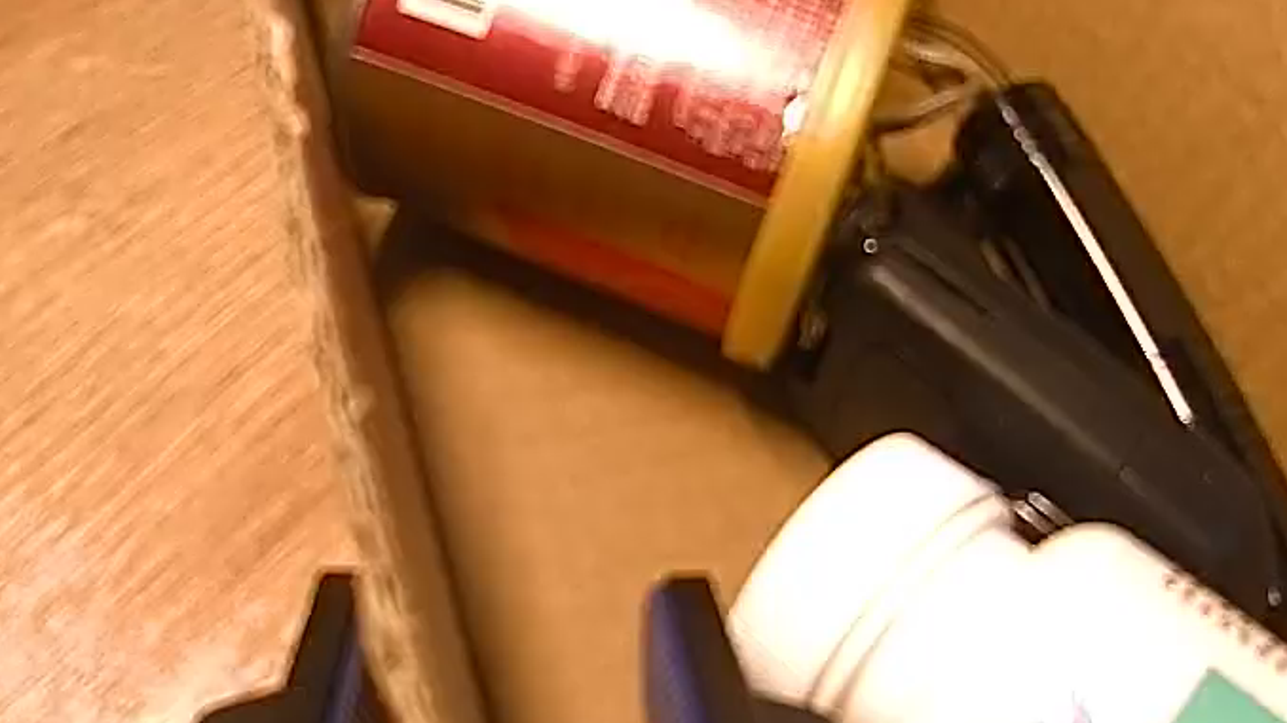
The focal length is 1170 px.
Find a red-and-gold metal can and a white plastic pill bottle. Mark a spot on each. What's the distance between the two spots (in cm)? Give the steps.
Red-and-gold metal can: at (608, 69), depth ≈ 12.4 cm
White plastic pill bottle: at (1073, 703), depth ≈ 8.6 cm
Difference in the image plane ≈ 7.0 cm
Depth difference = 12.4 - 8.6 = 3.8 cm
Straight-line distance = sqrt(difference in the image plane^2 + depth difference^2) = sqrt(7.0^2 + 3.8^2) = 8.0 cm
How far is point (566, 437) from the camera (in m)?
0.15
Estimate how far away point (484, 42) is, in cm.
12.7
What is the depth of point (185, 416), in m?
0.15
